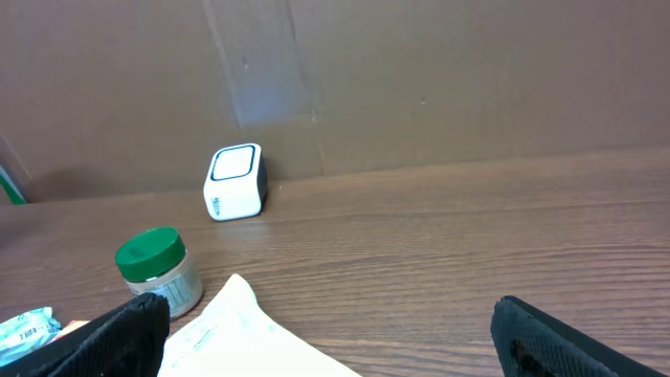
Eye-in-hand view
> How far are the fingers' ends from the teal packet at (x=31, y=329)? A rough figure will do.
43 cm
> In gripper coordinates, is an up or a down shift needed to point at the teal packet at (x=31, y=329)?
down
